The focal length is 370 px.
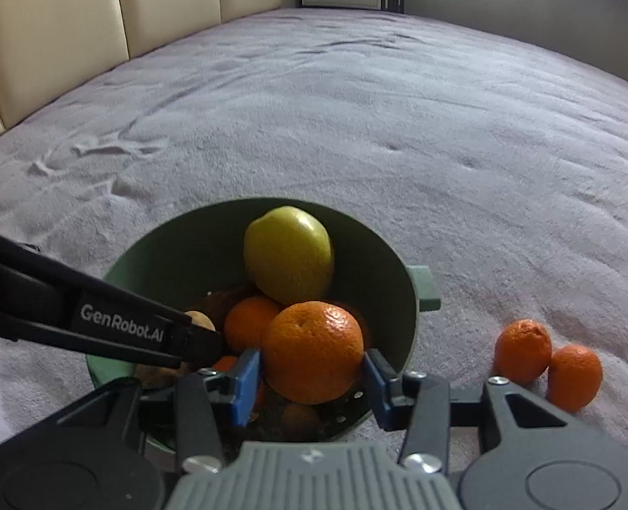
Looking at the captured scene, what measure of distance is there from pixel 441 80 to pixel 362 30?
524mm

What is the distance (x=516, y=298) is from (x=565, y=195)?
20.8 cm

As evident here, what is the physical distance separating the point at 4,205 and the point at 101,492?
598mm

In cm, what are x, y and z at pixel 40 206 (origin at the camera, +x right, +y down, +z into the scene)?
(-37.4, -7.0, 41.3)

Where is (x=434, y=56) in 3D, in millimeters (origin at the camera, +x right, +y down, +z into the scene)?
(299, -499, 814)

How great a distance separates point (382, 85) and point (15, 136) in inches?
32.33

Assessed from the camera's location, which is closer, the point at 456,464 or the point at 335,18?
the point at 456,464

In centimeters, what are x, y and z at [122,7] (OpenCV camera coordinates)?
(-57.0, -74.8, 83.6)

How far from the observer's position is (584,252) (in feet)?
1.030

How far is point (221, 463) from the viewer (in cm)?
5.8

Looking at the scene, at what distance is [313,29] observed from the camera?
3.449 feet

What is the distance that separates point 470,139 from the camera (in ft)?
1.592

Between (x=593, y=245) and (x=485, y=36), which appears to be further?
(x=485, y=36)

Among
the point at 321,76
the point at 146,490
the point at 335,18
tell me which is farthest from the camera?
the point at 335,18

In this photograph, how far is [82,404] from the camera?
0.231 feet

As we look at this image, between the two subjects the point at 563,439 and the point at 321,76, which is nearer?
the point at 563,439

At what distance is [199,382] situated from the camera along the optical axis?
3.56 inches

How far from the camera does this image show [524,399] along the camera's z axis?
7.5cm

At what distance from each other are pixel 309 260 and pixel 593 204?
15.24 inches

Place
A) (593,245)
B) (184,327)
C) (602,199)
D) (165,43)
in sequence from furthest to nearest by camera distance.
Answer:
(165,43), (602,199), (593,245), (184,327)

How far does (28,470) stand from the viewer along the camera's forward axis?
44 millimetres

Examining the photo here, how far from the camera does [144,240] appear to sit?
0.242 m

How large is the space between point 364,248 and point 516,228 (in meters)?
0.199
